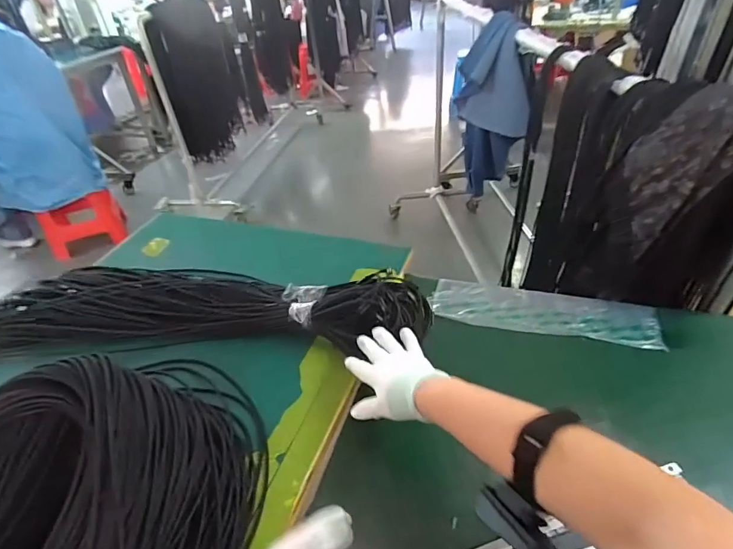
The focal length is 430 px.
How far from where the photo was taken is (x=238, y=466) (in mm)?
477

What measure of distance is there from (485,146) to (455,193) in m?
1.076

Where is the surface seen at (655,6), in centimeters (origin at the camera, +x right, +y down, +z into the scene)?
(102.3, -93.6, 161.3)

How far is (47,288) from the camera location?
0.736 m

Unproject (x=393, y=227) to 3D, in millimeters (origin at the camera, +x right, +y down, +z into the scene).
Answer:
(148, -246, 2413)

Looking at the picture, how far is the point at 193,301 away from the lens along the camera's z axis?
0.671m

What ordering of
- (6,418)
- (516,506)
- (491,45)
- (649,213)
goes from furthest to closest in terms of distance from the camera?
(491,45), (649,213), (6,418), (516,506)

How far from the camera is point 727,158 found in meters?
0.554

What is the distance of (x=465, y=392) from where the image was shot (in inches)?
16.06

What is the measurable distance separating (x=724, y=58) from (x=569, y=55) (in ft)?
1.183

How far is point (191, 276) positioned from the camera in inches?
28.48

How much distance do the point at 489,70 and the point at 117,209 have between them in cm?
209.6

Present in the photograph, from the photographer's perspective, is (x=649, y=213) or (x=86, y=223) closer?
(x=649, y=213)

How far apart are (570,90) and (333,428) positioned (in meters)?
0.868

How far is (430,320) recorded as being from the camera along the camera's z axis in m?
0.613

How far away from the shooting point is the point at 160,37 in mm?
2197

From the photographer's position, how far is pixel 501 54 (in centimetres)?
129.6

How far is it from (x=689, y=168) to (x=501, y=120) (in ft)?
2.834

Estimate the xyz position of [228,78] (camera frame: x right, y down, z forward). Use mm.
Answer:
(-800, -1122, 2651)

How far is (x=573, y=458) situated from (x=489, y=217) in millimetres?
2104

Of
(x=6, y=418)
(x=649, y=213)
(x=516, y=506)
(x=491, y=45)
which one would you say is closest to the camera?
(x=516, y=506)

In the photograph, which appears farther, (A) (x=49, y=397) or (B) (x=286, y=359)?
(B) (x=286, y=359)

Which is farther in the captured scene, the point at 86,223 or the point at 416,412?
the point at 86,223
